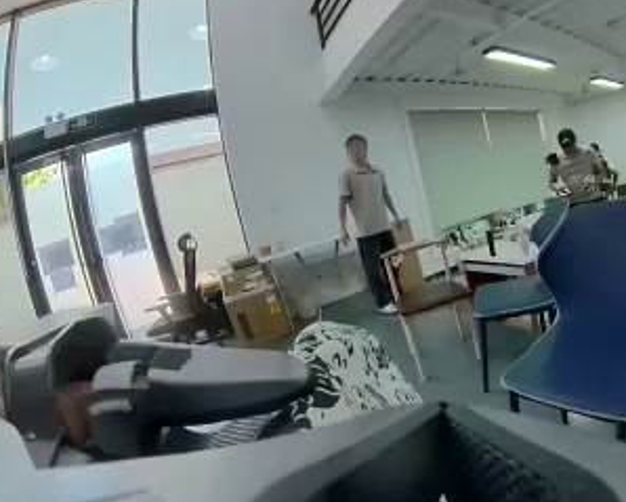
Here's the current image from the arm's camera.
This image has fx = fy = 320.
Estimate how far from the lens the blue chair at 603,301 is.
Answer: approximately 0.65 m
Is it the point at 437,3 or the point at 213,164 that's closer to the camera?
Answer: the point at 437,3
